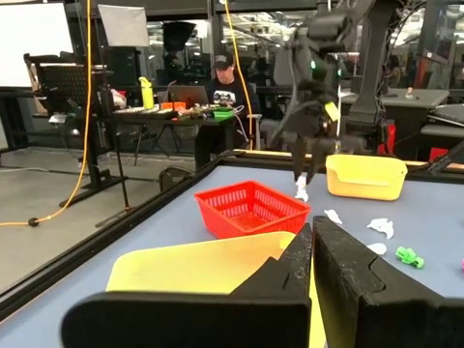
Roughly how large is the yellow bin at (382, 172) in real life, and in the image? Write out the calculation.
Actual span ≈ 14.2 cm
Edge pixels: (327, 173), (403, 180)
Span in pixels = √((403 − 327)² + (180 − 173)²) = 76 px
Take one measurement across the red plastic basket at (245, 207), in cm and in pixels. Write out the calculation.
Actual span ≈ 15.3 cm
Edge pixels: (201, 212), (306, 204)
Span in pixels = √((306 − 201)² + (212 − 204)²) = 105 px
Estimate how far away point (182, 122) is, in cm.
213.8
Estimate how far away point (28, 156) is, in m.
3.993
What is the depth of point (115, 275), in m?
0.300
